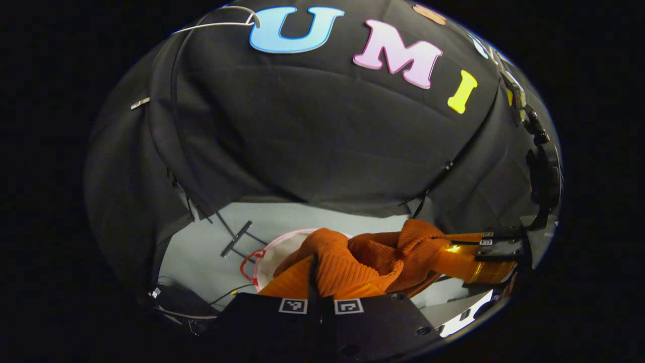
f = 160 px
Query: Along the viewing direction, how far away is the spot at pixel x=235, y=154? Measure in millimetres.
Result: 666
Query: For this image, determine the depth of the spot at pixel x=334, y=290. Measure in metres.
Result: 0.08
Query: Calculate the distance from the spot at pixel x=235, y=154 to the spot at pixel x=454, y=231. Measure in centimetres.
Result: 146
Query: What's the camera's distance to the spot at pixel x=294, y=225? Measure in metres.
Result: 0.95
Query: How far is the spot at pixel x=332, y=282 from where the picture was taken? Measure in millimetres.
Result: 90
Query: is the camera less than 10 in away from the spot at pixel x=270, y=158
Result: No.
